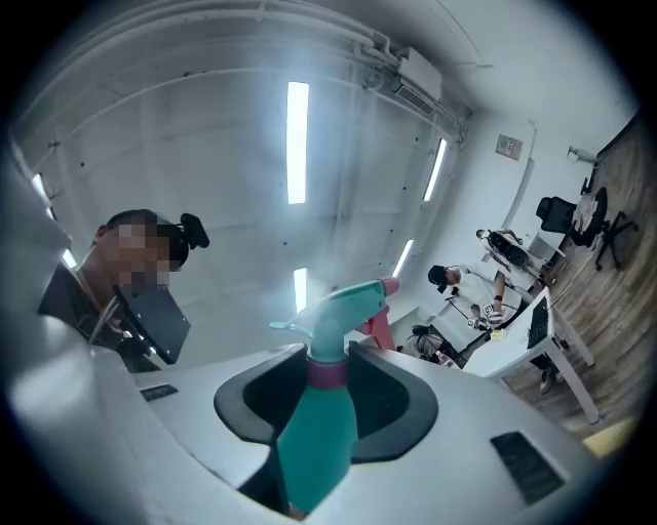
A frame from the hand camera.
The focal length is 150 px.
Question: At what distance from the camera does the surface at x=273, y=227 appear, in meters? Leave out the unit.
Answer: 3.081

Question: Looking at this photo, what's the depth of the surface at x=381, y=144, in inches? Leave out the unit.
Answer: 106.1

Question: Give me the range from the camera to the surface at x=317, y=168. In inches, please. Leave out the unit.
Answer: 104.1

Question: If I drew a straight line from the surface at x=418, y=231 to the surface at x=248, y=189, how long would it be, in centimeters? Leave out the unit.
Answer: 496.5

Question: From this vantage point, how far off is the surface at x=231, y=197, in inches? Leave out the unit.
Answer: 94.3

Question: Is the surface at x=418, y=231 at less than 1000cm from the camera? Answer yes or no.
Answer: Yes

